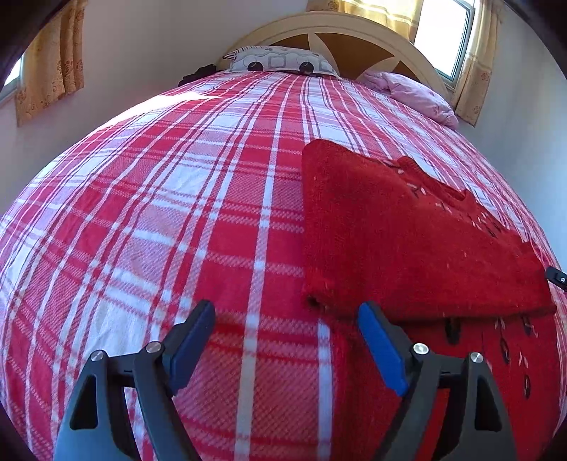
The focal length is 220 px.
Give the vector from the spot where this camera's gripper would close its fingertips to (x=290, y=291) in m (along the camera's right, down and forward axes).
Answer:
(0.003, -0.006, 0.003)

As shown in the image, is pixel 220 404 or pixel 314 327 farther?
pixel 314 327

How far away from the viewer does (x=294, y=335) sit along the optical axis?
11.4 centimetres

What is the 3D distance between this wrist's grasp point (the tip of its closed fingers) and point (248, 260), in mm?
37

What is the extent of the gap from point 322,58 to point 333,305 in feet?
4.37

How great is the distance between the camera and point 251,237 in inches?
6.23

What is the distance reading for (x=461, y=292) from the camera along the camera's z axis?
0.398ft

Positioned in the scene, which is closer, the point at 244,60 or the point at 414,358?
the point at 414,358

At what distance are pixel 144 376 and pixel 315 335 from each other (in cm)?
9.1

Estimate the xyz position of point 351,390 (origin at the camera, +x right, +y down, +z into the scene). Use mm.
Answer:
(35, 76, 92)

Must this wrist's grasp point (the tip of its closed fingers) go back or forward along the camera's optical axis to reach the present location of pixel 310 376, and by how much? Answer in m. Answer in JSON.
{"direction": "back", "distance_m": 0.031}

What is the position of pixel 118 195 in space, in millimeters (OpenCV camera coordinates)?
(-164, -48, 165)

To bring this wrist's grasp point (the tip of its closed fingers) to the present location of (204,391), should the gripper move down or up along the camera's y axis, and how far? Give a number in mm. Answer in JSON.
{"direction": "down", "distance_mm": 39}

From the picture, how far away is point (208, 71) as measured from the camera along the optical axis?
3.651 feet

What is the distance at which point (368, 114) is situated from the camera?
494mm

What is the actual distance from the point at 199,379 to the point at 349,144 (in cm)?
31.8

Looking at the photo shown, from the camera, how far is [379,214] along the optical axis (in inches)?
5.74

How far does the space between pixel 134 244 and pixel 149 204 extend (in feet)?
0.15

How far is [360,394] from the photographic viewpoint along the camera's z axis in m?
0.09

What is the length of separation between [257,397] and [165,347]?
5.4 cm

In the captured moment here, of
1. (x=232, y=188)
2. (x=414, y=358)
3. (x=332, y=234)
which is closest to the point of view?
(x=414, y=358)

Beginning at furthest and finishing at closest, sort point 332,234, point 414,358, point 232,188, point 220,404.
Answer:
1. point 232,188
2. point 332,234
3. point 220,404
4. point 414,358

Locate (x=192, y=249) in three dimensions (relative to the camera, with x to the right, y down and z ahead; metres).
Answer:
(-0.065, 0.003, 0.143)

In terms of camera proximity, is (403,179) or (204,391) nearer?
(204,391)

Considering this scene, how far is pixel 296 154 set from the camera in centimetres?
24.4

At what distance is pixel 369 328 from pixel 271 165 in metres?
0.19

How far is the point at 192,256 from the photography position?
13.9 centimetres
